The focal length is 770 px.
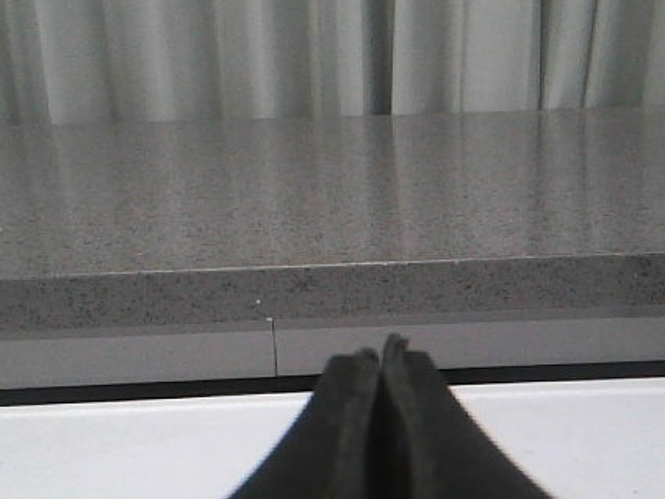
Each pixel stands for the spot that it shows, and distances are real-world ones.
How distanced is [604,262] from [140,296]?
315mm

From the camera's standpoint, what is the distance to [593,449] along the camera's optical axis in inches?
18.35

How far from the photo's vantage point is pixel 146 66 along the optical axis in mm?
1119

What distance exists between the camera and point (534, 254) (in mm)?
518

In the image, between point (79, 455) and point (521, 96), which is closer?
point (79, 455)

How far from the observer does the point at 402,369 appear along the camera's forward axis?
4.43 inches

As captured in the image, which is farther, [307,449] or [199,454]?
[199,454]

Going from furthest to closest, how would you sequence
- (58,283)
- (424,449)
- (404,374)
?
(58,283), (404,374), (424,449)

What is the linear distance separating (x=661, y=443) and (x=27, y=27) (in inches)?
39.76

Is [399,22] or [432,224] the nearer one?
[432,224]

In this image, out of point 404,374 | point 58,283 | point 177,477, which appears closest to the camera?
point 404,374

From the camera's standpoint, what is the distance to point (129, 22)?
3.618 feet

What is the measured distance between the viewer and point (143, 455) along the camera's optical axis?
48.9cm

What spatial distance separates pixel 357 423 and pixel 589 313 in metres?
0.465

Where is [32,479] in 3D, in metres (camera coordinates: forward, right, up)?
(0.472, -0.177, -0.135)

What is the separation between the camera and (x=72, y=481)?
46.8 cm

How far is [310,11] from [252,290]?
698mm

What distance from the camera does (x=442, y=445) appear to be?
0.088m

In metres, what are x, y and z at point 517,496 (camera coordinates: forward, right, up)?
(0.076, 0.018, -0.025)

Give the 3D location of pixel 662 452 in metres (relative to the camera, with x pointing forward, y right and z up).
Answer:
(0.459, 0.199, -0.123)

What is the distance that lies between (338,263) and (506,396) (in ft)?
0.492

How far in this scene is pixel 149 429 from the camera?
51.8cm

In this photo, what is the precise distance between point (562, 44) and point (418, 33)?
0.680ft
